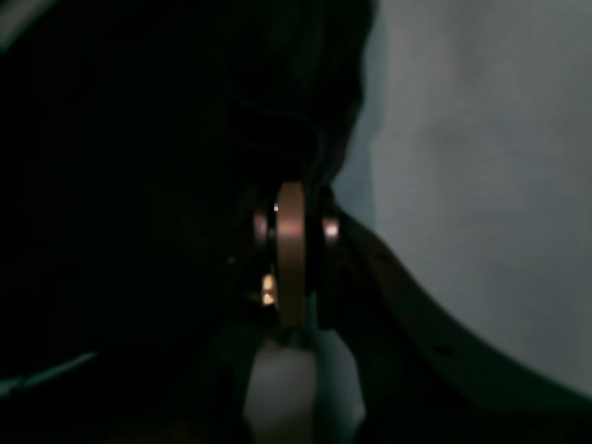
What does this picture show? It shows a dim, out-of-focus close-up of dark shapes against a grey surface, with a narrow reddish-brown strip near the middle.
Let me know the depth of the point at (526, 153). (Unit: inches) ~4.4 inches.
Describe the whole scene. The view is very dark and blurry, with black shapes filling the left side and the middle, and a plain grey surface on the right. Near the center is a reddish-brown upright strip with a few small shiny spots beside it. Pale patches show along the bottom and at the left edge, but it isn't clear what they are.
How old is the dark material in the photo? Can't tell from the photo.
